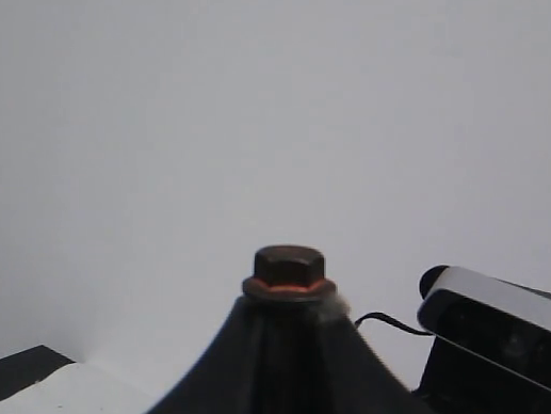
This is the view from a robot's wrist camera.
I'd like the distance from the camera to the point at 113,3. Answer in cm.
roughly 70.8cm
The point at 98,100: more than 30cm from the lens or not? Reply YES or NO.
YES
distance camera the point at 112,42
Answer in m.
roughly 0.716m
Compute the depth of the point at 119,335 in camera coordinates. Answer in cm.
roughly 77.3cm
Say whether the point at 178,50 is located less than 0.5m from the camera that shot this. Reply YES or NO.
NO
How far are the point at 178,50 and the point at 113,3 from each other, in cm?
roughly 11.7cm
